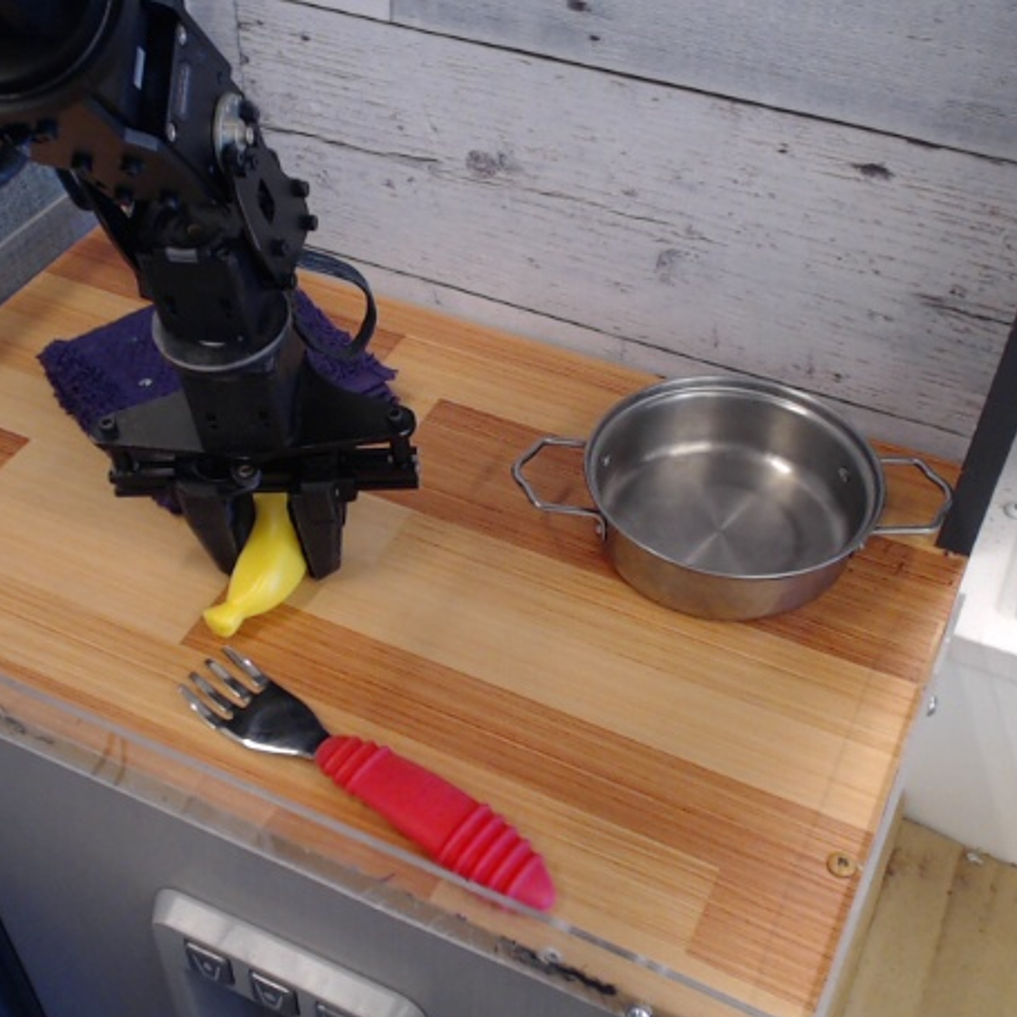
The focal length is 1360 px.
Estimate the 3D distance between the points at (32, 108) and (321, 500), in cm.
18.5
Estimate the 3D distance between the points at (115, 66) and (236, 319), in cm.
9.7
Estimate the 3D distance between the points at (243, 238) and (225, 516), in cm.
10.8
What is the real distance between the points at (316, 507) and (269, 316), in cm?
7.1
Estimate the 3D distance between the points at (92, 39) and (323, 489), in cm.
18.8
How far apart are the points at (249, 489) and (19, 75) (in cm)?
19.9
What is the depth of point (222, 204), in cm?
36.9
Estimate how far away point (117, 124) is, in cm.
29.4
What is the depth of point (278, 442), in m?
0.416
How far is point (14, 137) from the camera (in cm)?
30.5
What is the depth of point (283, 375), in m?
0.412
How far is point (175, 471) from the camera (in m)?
0.436
